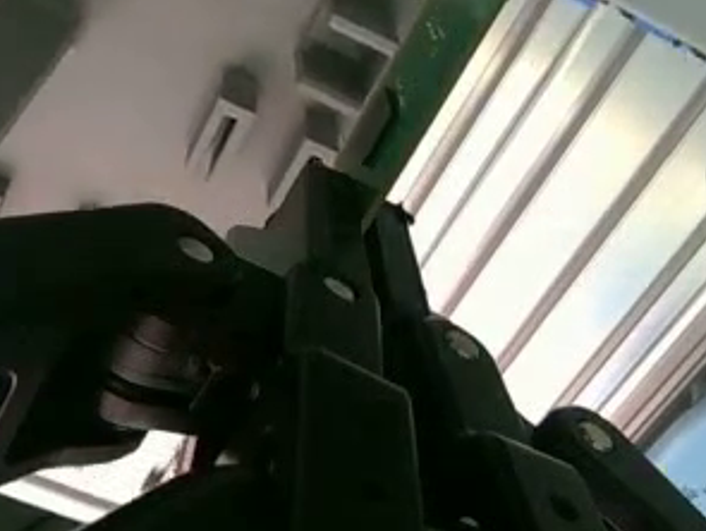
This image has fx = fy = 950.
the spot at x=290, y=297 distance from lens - 12.4 cm
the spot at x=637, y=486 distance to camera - 11.8 cm
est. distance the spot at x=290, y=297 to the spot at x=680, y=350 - 36.8 cm
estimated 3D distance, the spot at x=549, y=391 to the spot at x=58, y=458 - 38.2 cm
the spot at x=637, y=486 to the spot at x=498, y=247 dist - 30.6 cm
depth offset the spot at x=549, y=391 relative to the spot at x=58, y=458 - 35.8 cm
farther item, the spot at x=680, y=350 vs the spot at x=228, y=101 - the spot at x=680, y=350
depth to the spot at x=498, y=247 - 42.1 cm
